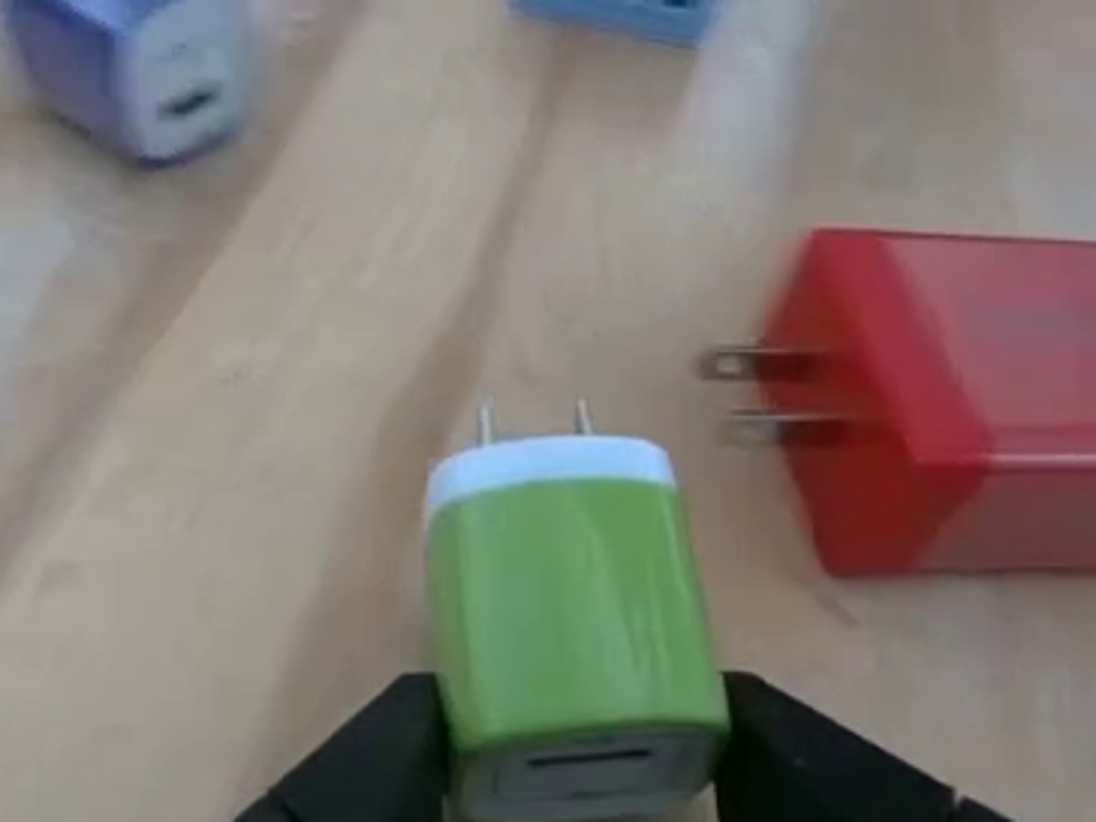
Q: Give your best guess for how wide the small green charger is. In millimeters, please. Answer in JSON.
A: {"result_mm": 27}
Q: In the real world, how long is the small green charger? In millimeters, please. Answer in JSON.
A: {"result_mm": 40}
